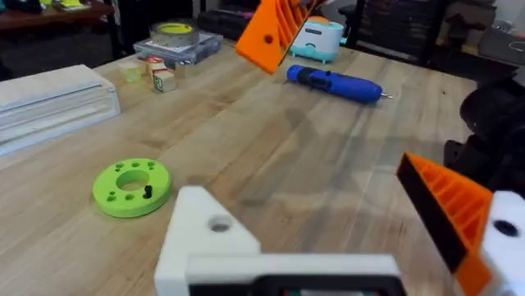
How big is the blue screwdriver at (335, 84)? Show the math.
Real span ≈ 23.9 cm
Edge pixels: (287, 72), (390, 98)
Apparent span = √((390 - 287)² + (98 - 72)²) = 106 px
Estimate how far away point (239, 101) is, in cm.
58.9
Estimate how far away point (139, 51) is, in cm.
68.7
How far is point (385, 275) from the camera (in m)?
0.08
